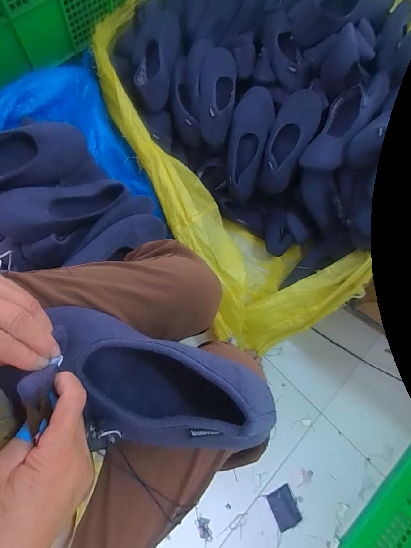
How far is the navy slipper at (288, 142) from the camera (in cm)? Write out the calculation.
Edge pixels: (313, 91), (263, 192)
True span across the line of sight ≈ 29.5 cm
Span in the image = √((313 − 263)² + (192 − 91)²) = 113 px
Focal length ≈ 270 px
Distance = focal length × true span ÷ span in the image = 270 × 29.5 ÷ 113 = 70.5 cm
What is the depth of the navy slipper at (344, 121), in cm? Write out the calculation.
Edge pixels: (382, 71), (314, 171)
True span across the line of sight ≈ 30.7 cm
Span in the image = √((382 − 314)² + (171 − 71)²) = 121 px
Distance = focal length × true span ÷ span in the image = 270 × 30.7 ÷ 121 = 68.5 cm
